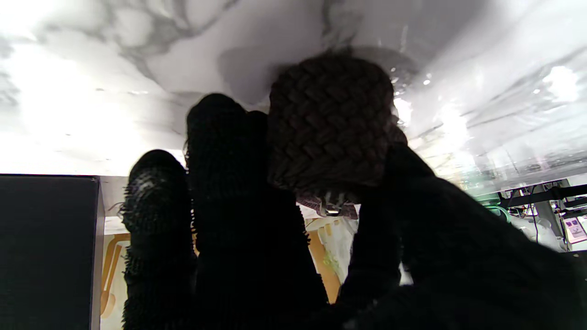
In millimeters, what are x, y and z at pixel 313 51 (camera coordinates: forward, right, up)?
(72, 8, 34)

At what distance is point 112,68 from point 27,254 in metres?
0.115

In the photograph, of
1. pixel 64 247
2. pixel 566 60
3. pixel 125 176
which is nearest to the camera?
pixel 566 60

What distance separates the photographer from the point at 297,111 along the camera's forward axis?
7.3 cm

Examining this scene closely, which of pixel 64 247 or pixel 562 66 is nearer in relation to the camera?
pixel 562 66

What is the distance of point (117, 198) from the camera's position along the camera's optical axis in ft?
0.657

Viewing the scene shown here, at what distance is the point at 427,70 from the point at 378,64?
2.3 cm

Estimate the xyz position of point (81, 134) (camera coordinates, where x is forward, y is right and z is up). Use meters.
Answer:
(0.097, -0.080, 0.013)

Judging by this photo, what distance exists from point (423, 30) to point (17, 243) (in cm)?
18.9

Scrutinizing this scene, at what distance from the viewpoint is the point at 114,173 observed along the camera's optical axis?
14.5 cm

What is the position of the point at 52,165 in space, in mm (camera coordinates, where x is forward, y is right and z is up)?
(121, -115, 1)

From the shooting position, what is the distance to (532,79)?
0.348ft

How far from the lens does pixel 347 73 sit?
7.2 cm

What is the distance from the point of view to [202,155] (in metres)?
0.068

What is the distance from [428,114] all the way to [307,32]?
0.091m

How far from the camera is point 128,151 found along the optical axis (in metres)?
0.119

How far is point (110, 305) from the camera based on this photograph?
492 millimetres

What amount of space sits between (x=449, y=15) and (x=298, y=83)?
1.71 inches

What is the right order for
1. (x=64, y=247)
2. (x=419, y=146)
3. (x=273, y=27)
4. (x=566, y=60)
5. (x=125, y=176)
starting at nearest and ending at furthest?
(x=273, y=27)
(x=566, y=60)
(x=64, y=247)
(x=125, y=176)
(x=419, y=146)

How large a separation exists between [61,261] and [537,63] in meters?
0.228

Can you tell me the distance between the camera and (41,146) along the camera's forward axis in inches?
4.01

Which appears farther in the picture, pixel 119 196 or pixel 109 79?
pixel 119 196

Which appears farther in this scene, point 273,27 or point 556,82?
point 556,82
